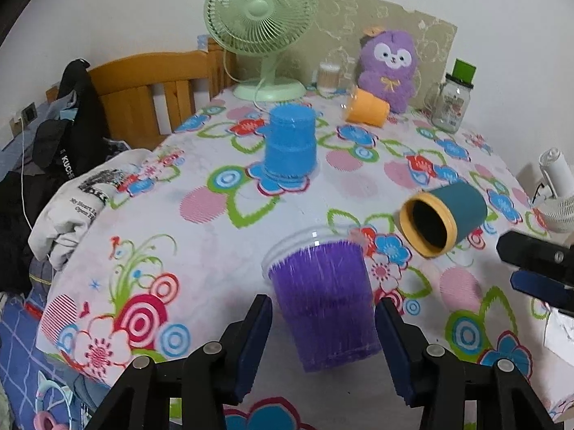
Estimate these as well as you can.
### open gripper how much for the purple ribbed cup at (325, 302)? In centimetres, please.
Something like 5.4 cm.

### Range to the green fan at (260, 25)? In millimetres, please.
About 324 mm.

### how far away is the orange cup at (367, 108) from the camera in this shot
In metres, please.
It's about 0.412 m away.

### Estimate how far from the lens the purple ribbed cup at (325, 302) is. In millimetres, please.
Estimated at 132 mm.

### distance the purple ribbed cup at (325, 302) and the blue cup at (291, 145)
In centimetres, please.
The distance is about 19.6 cm.

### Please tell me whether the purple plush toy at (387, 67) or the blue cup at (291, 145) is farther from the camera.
The purple plush toy is deeper.

